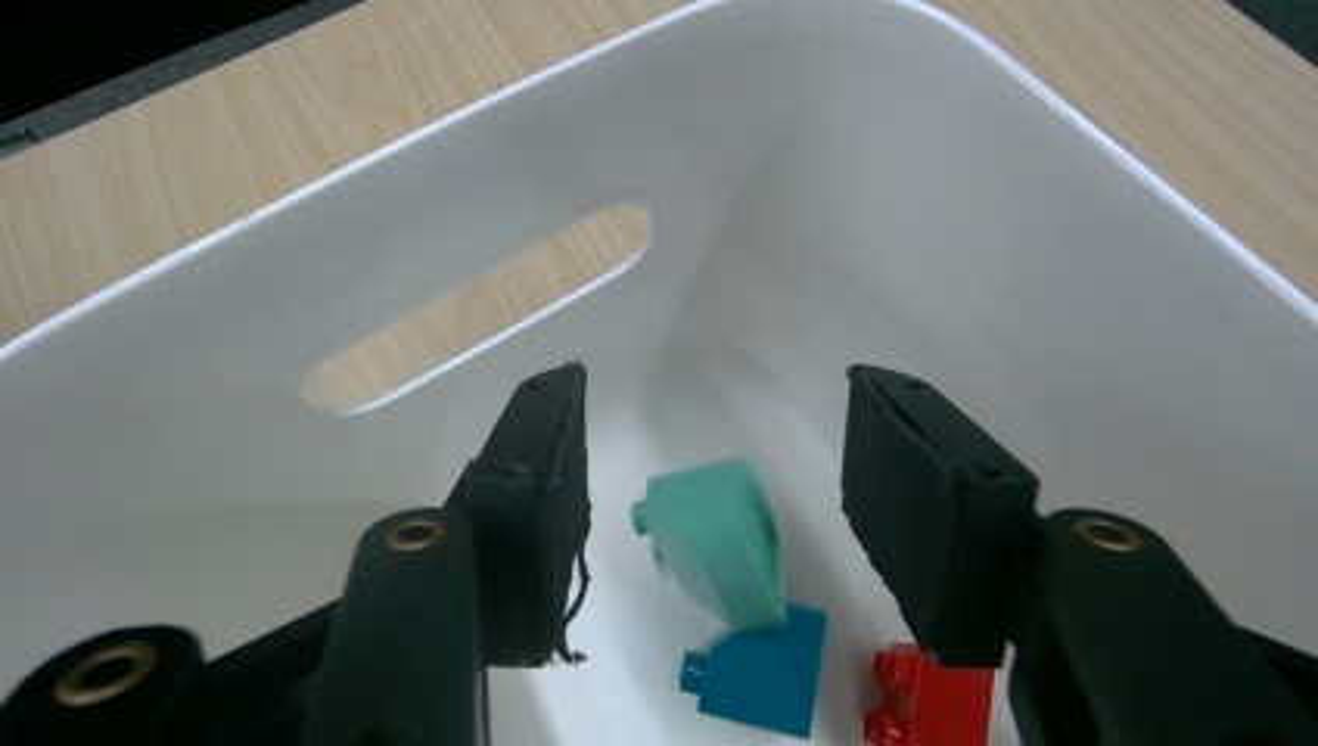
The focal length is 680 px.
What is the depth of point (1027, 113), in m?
0.103
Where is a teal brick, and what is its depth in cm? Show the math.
Location: (763, 663)
Opposite edges: (687, 653), (819, 674)
Size in the image = √((819 - 687)² + (674 - 653)²) = 134 px
True size ≈ 3.6 cm
Depth = focal length × true size / size in the image = 680 × 3.6 / 134 = 18.3 cm
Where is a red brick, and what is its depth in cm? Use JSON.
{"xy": [927, 691], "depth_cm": 17.0}
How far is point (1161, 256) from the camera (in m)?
0.097
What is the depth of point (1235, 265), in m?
0.089
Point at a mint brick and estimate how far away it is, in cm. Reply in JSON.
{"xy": [716, 542], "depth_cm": 17.1}
